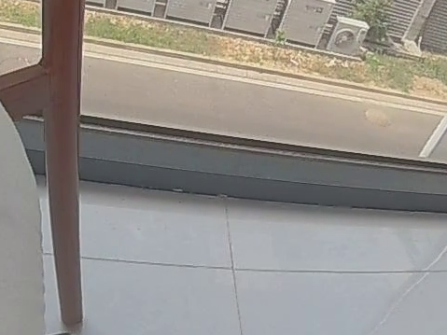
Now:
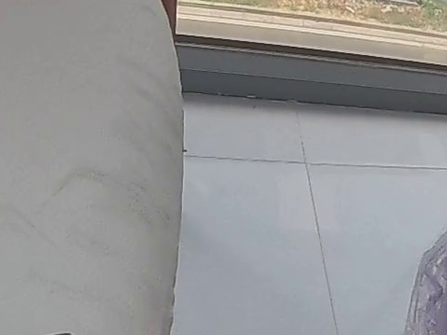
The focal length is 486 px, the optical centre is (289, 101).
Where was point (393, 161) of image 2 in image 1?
[328, 264]
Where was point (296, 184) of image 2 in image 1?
[222, 292]
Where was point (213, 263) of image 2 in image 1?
out of view
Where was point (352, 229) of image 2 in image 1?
out of view
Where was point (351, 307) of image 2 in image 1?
out of view
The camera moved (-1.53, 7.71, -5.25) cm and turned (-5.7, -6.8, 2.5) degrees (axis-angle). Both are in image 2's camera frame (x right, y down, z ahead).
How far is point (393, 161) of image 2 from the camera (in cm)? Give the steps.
Same point in image 1: (328, 264)
Lens distortion: too large to triangulate
Estimated depth: about 80.5 cm
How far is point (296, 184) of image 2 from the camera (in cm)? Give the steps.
Same point in image 1: (222, 292)
Lens distortion: too large to triangulate
Estimated depth: about 72.6 cm
